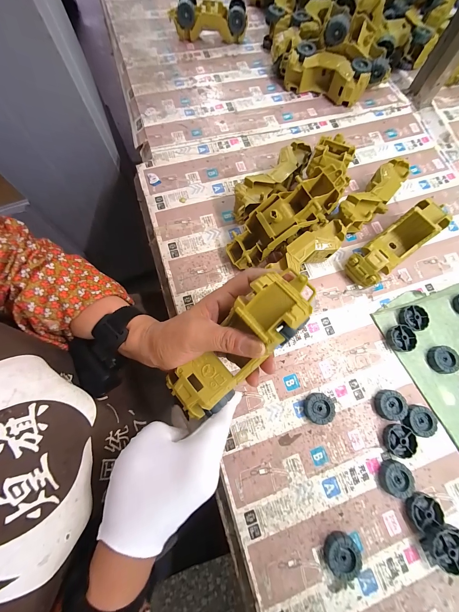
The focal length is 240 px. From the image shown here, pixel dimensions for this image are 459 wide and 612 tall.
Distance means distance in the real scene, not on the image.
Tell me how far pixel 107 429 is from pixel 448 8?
111.0 centimetres

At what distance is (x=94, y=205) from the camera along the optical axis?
2.013 ft

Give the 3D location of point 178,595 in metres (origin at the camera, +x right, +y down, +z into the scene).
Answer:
(-0.162, 0.926, 0.762)

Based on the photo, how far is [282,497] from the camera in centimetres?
29.1

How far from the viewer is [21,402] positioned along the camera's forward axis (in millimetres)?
177

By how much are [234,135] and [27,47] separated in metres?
0.330

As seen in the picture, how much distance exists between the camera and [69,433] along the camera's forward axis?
209 mm

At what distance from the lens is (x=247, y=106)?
1.629 ft

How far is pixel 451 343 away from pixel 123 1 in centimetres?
112.4

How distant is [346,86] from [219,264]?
1.470 feet

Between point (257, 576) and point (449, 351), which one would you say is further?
point (449, 351)

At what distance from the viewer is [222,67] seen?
1.780ft

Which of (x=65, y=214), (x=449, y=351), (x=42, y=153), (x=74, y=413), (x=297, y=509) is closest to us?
(x=74, y=413)

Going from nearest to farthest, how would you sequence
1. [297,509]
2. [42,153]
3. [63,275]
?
1. [63,275]
2. [297,509]
3. [42,153]

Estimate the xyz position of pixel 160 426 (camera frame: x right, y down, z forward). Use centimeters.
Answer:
(-6.5, 11.4, 22.5)

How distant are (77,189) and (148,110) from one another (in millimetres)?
241

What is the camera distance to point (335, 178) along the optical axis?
29.7 centimetres

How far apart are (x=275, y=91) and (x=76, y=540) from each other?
2.527 ft

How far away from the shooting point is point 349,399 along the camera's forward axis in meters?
0.328

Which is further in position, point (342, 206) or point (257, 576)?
point (342, 206)

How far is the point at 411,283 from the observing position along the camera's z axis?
1.265 feet

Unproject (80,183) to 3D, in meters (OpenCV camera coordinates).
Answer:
(-0.344, -0.283, 0.549)

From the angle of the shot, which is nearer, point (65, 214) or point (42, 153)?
point (42, 153)
